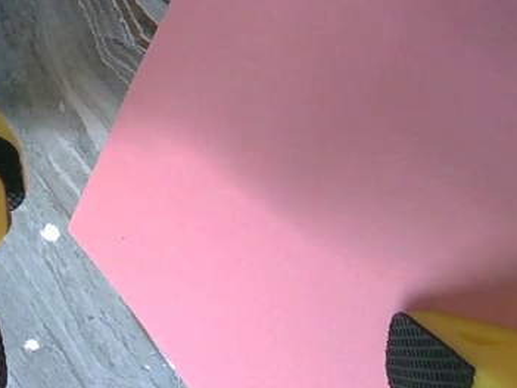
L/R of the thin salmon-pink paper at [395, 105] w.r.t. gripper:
right
